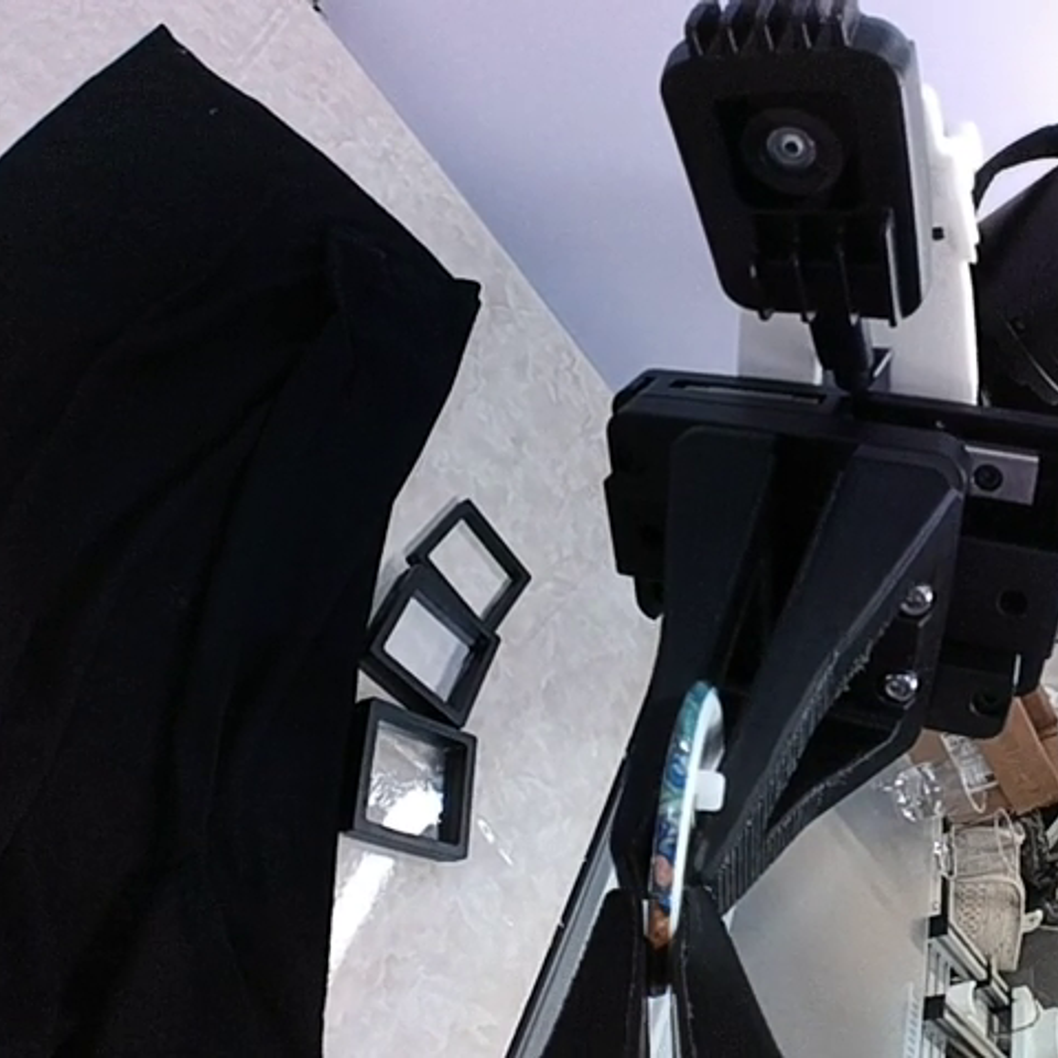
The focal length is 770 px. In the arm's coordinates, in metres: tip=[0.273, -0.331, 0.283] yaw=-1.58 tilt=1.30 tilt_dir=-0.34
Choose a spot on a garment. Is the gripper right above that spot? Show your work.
Garment: pixel (197, 347)
Going straight down, the gripper lands at: (137, 947)
Error right in the picture ≈ -0.074 m (measured parallel to the ground, though from here the point appears right of the landing spot)
Error up in the picture ≈ 0.288 m
Picture right, in the arm's axes = (cos(yaw), sin(yaw)) = (cos(-1.58), sin(-1.58)) = (-0.009, -1.000)
Picture up, in the arm's axes = (-sin(yaw), cos(yaw)) = (1.000, -0.009)
Move = error right × picture right + error up × picture up = -0.074 × (-0.009, -1.000) + 0.288 × (1.000, -0.009) = (0.289, 0.071) m
Goal = tip + move = (0.273, -0.331) + (0.289, 0.071) = (0.562, -0.260) m
Distance to move = √(0.289² + 0.071²) = 0.298 m
Lined up (within 0.02 m)? 0.298 ≥ 0.02, so no
